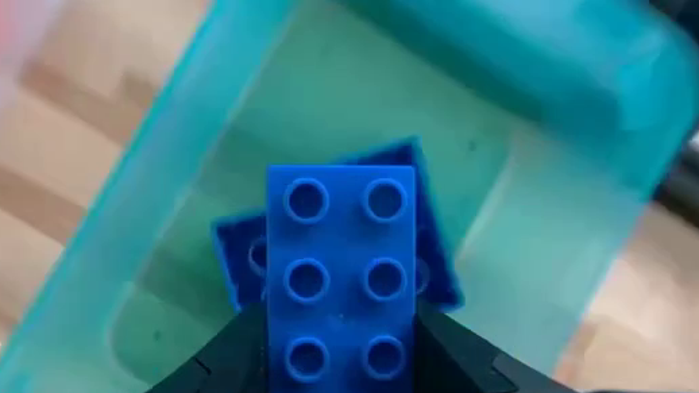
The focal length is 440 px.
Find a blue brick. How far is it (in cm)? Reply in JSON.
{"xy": [340, 245], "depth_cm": 9.2}
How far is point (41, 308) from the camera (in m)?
0.167
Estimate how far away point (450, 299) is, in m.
0.158
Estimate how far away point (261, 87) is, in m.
0.172
